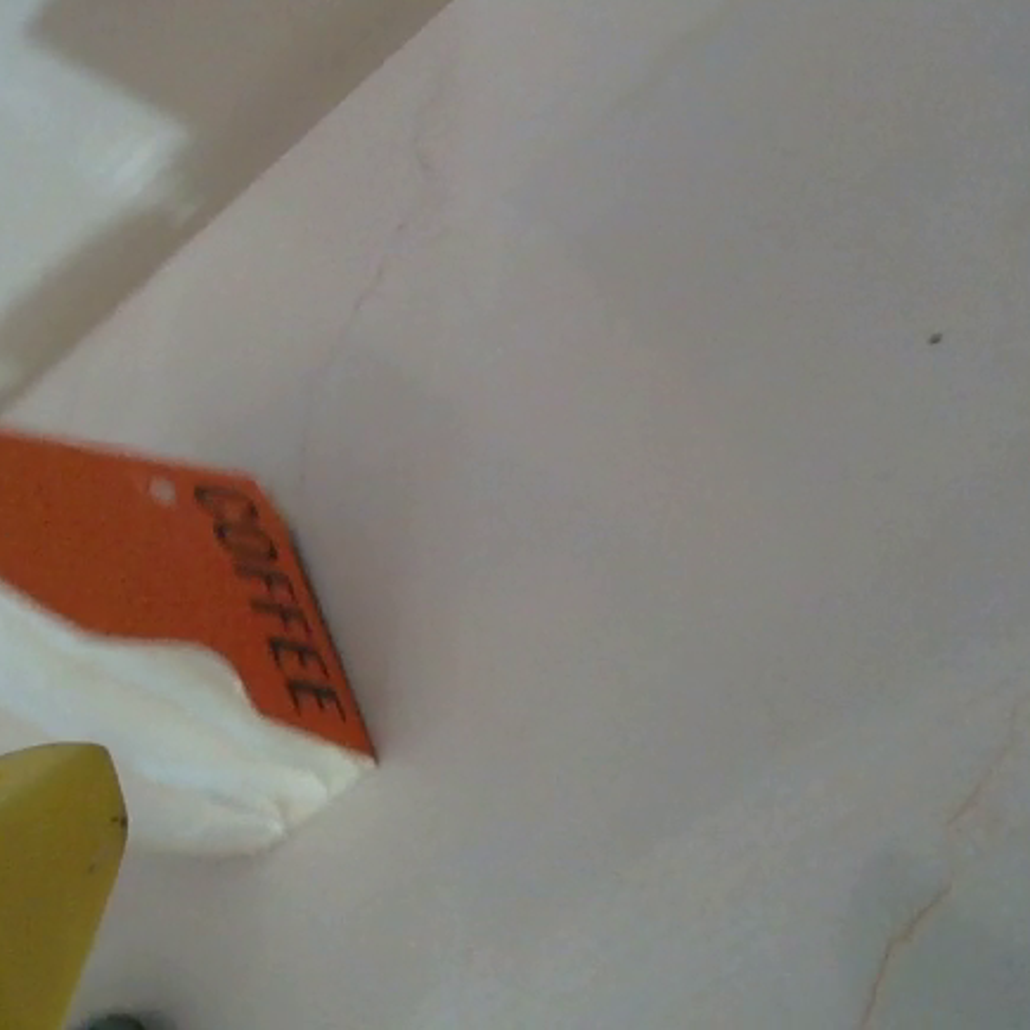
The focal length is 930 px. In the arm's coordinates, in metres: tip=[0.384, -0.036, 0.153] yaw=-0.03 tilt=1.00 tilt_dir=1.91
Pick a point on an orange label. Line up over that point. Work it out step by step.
Orange label: pixel (138, 545)
Spot straight below the gripper: (890, 850)
Gap right in the picture ≈ -0.185 m
Gap up in the picture ≈ 0.080 m
Picture right, in the arm's axes = (cos(yaw), sin(yaw)) = (cos(-0.03), sin(-0.03)) = (1.000, -0.030)
Picture up, in the arm's axes = (-sin(yaw), cos(yaw)) = (0.030, 1.000)
Move = gap right × picture right + gap up × picture up = -0.185 × (1.000, -0.030) + 0.080 × (0.030, 1.000) = (-0.183, 0.086) m
New position = tip + move = (0.384, -0.036) + (-0.183, 0.086) = (0.201, 0.050) m
Distance to move = √((-0.183)² + 0.086²) = 0.202 m
Lined up before moving (within 0.02 m)? 0.202 ≥ 0.02, so no
